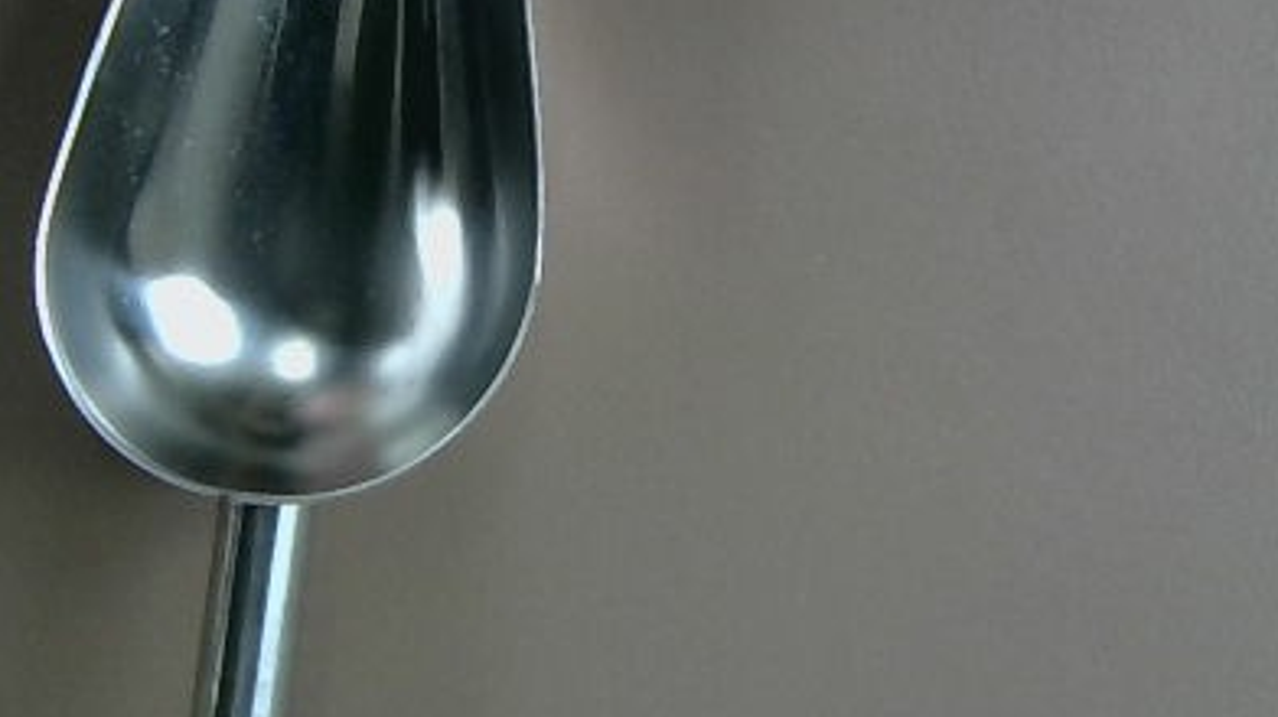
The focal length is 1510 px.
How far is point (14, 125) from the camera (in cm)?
33.4
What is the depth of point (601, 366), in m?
0.339
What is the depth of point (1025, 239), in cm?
33.9
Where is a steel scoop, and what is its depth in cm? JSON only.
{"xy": [301, 177], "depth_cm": 31.3}
